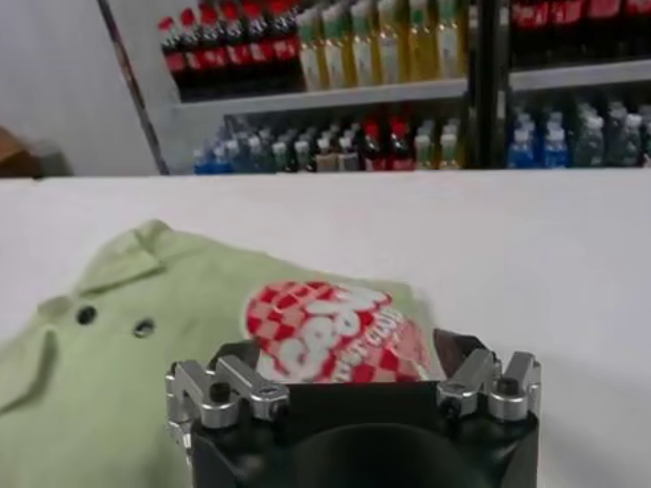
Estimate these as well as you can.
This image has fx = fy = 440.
[request] How far does the spot at 17,37 lie from the point of view of this shot, in m? Digits only.
[reply] 2.206
[request] How far does the spot at 105,169 lie from the point of view of this shot, in m? Digits only.
[reply] 2.499
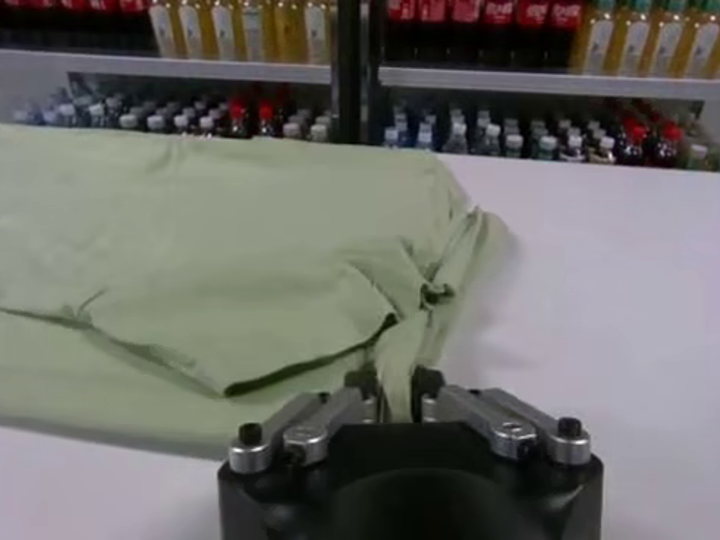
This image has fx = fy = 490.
[request] How far does the spot at 497,184 lie from the point of view of this shot, in m? Digits only.
[reply] 0.441
[request] How far does the spot at 269,109 lie from the point of view of this shot, in m? Digits only.
[reply] 1.228
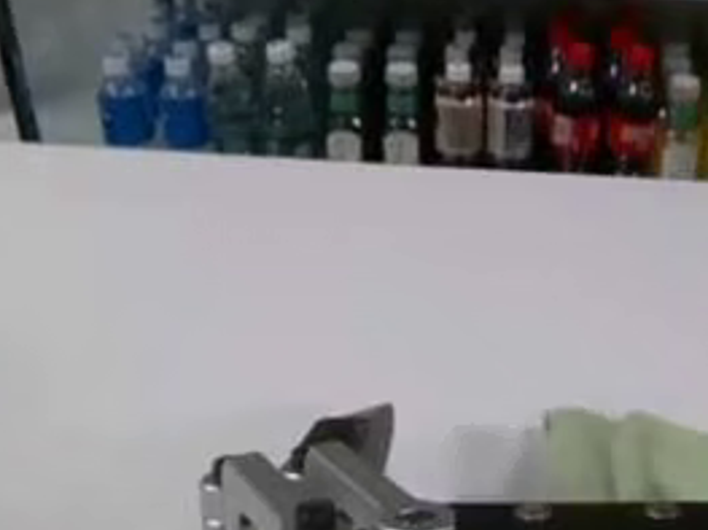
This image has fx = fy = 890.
[request] How far does the spot at 534,213 lie from the point of view of this shot, in m? Digits only.
[reply] 0.364
[request] How far does the spot at 55,22 lie from the point of view of this shot, in m? Digits only.
[reply] 1.167
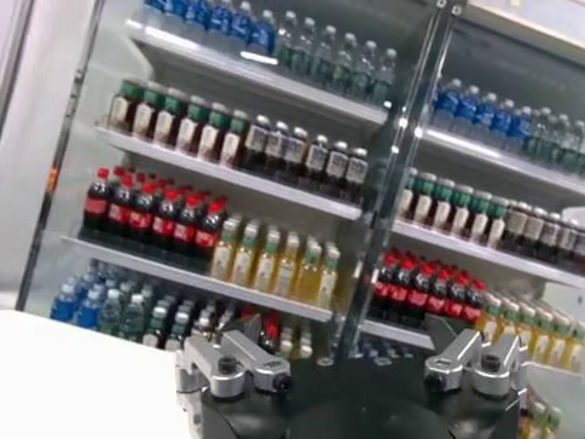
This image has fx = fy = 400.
[request] How far does the spot at 412,321 lie from the point of view of this shot, in m? Digits only.
[reply] 1.386
[request] How far does the spot at 197,21 lie from the point of view of this shot, in m? Digits only.
[reply] 1.347
